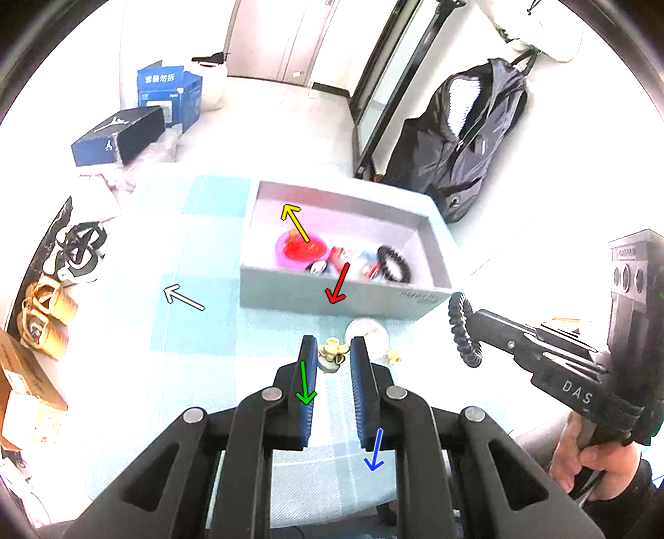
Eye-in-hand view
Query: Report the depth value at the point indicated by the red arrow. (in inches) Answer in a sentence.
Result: From the viewpoint of this photo, the point indicated by the red arrow is 8.1 inches away.
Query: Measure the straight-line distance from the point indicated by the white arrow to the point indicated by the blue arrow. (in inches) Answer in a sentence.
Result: The distance from the point indicated by the white arrow to the point indicated by the blue arrow is 9.1 inches.
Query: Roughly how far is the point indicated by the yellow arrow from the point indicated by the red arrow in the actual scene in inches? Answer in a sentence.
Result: Measured point to point, the point indicated by the yellow arrow and the point indicated by the red arrow are 4.1 inches apart.
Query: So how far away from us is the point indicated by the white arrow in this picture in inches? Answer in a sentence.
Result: The picture puts the point indicated by the white arrow at a depth of 7.5 inches.
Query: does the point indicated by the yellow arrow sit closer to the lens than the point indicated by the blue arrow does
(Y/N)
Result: N
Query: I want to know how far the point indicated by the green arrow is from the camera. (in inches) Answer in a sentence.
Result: From the viewpoint of this photo, the point indicated by the green arrow is 3.0 inches away.
